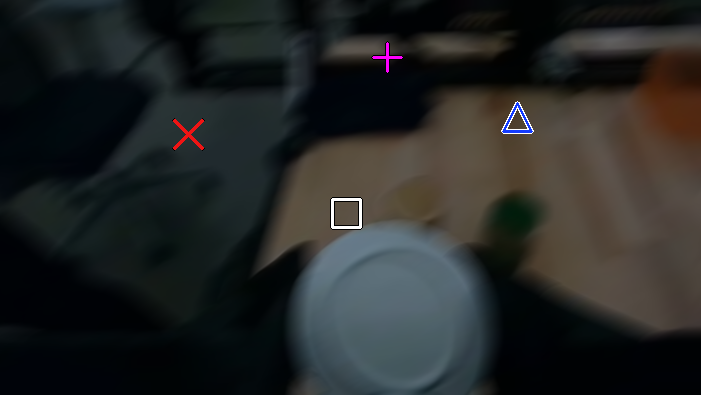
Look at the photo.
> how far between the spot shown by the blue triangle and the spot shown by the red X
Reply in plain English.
About 1904 millimeters.
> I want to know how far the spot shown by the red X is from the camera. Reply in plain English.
About 2026 millimeters from the camera.
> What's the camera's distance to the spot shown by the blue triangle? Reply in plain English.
570 millimeters.
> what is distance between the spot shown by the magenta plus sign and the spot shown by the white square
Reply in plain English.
They're about 359 millimeters apart.
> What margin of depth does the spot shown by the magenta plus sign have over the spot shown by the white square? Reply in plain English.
Roughly 197 millimeters farther from the camera.
